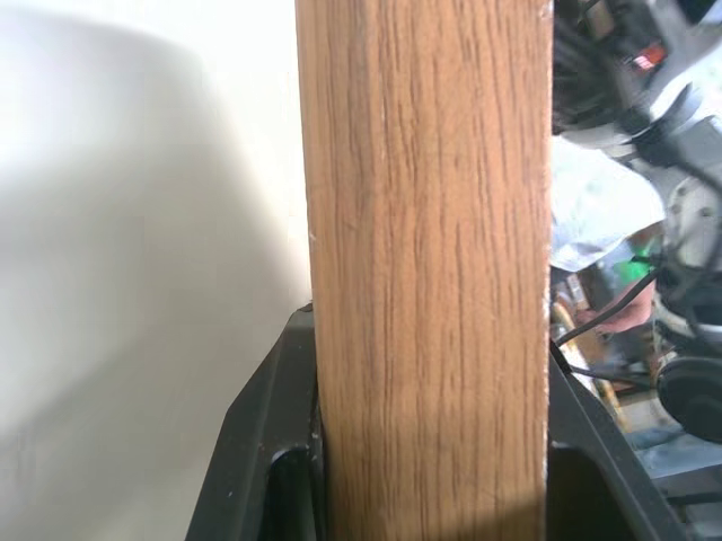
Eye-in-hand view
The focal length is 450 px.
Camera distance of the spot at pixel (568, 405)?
The camera is separated from the spot at pixel (568, 405) by 2.6 inches.
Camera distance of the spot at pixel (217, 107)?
The camera is separated from the spot at pixel (217, 107) by 8.0 inches.
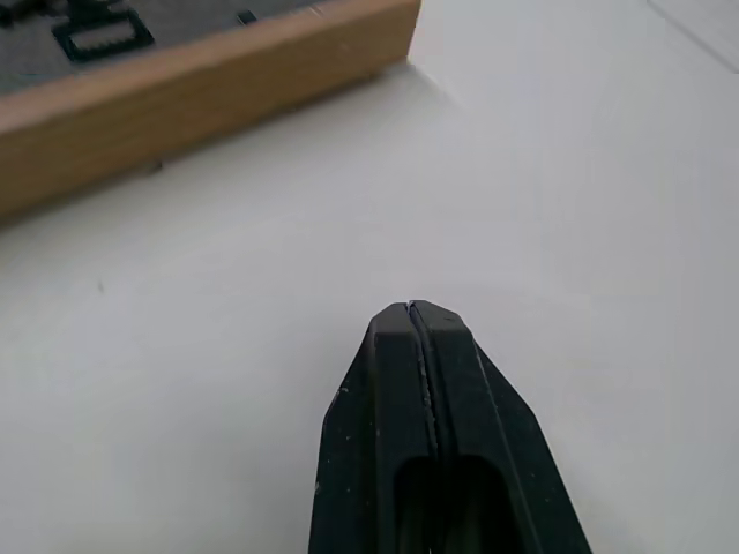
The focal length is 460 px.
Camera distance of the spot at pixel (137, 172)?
The camera is separated from the spot at pixel (137, 172) by 5.1 inches.
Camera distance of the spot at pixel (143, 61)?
The camera is separated from the spot at pixel (143, 61) by 4.6 inches.
